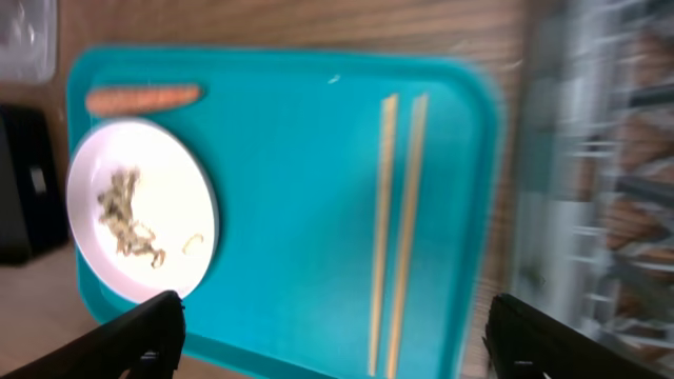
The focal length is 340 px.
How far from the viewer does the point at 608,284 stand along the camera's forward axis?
23.5cm

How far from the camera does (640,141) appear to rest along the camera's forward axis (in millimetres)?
220

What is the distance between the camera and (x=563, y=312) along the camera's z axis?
0.24 m

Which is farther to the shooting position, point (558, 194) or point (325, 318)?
point (325, 318)

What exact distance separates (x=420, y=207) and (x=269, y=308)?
0.575 feet

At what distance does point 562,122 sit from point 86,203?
44.9 cm

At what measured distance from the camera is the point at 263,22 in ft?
0.96

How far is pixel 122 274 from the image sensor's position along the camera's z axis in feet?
1.21

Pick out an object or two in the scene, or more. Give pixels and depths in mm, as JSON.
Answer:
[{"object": "chopsticks", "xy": [407, 220], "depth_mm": 276}]

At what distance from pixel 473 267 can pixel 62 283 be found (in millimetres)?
472

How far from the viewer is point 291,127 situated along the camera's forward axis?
0.30 meters

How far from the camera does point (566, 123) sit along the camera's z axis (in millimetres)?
231

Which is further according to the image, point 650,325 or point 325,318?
point 325,318

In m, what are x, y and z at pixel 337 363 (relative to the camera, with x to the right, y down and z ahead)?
(0.003, 0.162, 0.314)

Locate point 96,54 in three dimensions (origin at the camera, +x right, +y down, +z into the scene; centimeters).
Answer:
(-23.7, -13.4, 33.8)

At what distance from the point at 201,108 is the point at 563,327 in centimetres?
32.2

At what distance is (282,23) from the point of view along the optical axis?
28.7cm

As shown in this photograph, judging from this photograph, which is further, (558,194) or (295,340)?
(295,340)
